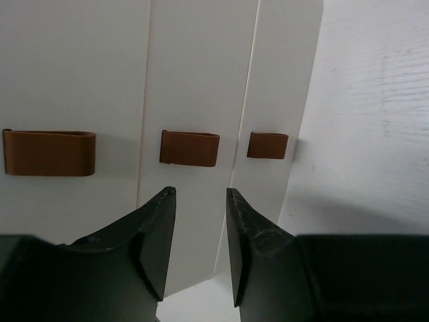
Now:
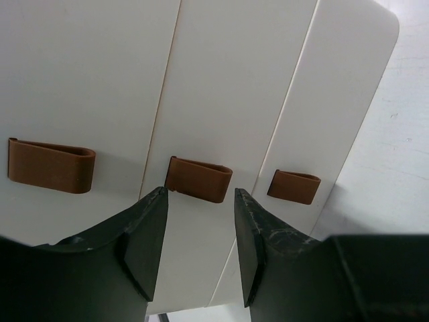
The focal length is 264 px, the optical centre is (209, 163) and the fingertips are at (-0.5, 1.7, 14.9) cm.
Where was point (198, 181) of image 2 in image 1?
[191, 149]
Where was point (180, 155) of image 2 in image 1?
[170, 128]
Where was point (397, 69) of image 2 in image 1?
[327, 32]
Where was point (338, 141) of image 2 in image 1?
[295, 99]
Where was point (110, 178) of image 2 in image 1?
[110, 158]
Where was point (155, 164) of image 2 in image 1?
[149, 140]
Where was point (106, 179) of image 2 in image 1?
[106, 160]
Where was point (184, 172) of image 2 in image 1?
[176, 144]
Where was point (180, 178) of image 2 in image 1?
[174, 150]
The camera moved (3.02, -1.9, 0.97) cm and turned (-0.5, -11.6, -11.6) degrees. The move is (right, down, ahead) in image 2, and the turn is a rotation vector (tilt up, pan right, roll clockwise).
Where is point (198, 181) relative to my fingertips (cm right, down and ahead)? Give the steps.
In image 1: (191, 149)
Lens distortion: small
With the camera's turn undone = (191, 149) rotated by (0.5, 11.6, 11.6) degrees = (248, 149)
Parallax in x = 248 - 198 = 50 px
Pixels from centre = 248 - 209 = 39 px
Depth = (focal length * move right - pixels from centre * move ahead) / parallax = (264 * 3.02 - 39 * 0.97) / 50 = (797.28 - 37.83) / 50 = 759.45 / 50 = 15.2 cm
Right of the camera = (x - centre x) * depth / focal length = (198 - 209) * 15.2 / 264 = -0.6 cm
Down from the camera = (y - centre y) * depth / focal length = (181 - 163) * 15.2 / 264 = 1.0 cm
Offset = (right, down, depth) - fingertips = (-0.6, 1.0, 15.2) - (-0.5, 1.7, 14.9) = (-0.1, -0.7, 0.3) cm
Would closing now pinch that exact spot? maybe
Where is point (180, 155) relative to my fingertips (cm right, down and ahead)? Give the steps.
In image 1: (170, 128)
Lens distortion: small
With the camera's turn undone = (170, 128) rotated by (0.5, 11.6, 11.6) degrees = (231, 124)
Parallax in x = 231 - 180 = 51 px
Pixels from centre = 231 - 209 = 22 px
Depth = (focal length * move right - pixels from centre * move ahead) / parallax = (264 * 3.02 - 22 * 0.97) / 51 = (797.28 - 21.34) / 51 = 775.94 / 51 = 15.2 cm
Right of the camera = (x - centre x) * depth / focal length = (180 - 209) * 15.2 / 264 = -1.7 cm
Down from the camera = (y - centre y) * depth / focal length = (155 - 163) * 15.2 / 264 = -0.5 cm
Offset = (right, down, depth) - fingertips = (-1.7, -0.5, 15.2) - (-0.5, 1.7, 14.9) = (-1.2, -2.2, 0.3) cm
Would closing now pinch that exact spot? no
